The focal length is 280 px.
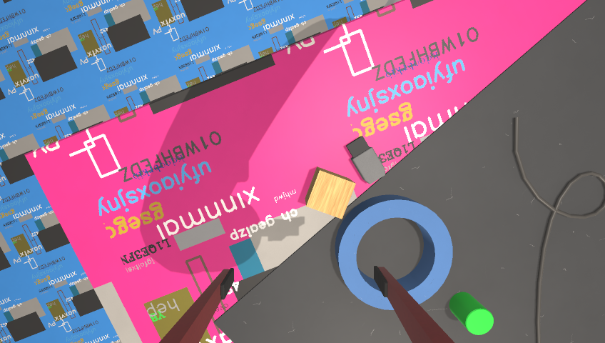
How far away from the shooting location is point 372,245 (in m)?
0.288

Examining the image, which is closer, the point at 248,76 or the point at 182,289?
the point at 248,76

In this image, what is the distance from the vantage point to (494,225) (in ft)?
0.943

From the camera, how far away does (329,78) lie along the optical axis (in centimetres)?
27.0

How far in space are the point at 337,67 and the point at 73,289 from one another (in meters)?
1.425

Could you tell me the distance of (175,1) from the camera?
101.2cm

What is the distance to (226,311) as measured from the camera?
293 mm

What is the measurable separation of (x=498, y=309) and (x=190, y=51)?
1.139 meters

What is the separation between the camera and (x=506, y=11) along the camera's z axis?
26.6cm

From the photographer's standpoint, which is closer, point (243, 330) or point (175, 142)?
point (175, 142)

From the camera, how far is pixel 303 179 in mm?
281

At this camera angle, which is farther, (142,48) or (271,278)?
(142,48)

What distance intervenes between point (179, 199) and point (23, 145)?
4.044 feet

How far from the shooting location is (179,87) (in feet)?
3.434

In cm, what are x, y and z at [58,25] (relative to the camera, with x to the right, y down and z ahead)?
(-89.8, -53.6, 101.4)

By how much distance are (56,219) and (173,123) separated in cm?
120.8

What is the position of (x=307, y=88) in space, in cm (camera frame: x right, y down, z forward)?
(0.5, -8.1, 27.1)
